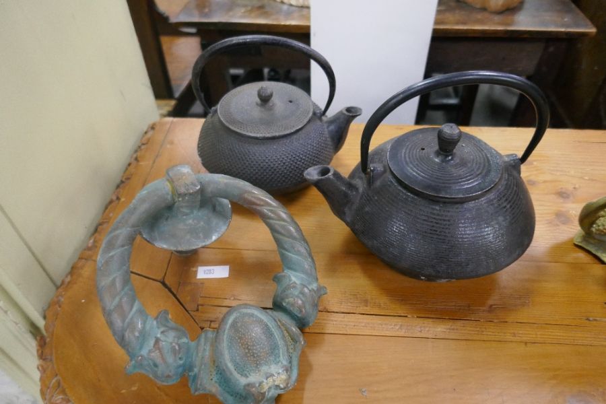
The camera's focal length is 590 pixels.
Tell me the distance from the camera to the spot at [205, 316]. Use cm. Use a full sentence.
The z-distance from the camera to the spot at [205, 316] is 55.6 cm.
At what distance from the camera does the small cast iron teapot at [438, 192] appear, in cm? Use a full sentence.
The distance from the camera to the small cast iron teapot at [438, 192] is 50.4 cm.
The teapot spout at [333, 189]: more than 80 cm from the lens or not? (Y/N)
N
